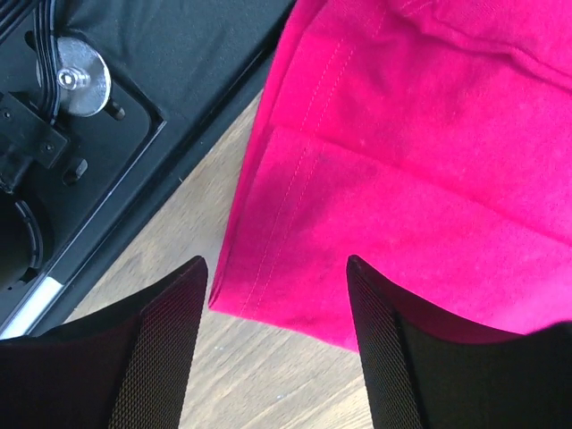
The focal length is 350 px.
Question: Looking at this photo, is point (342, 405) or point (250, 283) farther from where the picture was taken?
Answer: point (342, 405)

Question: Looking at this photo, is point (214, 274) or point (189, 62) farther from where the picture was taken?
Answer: point (214, 274)

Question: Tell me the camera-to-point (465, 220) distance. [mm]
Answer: 160 mm

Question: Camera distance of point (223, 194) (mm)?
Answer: 164 mm

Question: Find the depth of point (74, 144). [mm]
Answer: 155 mm

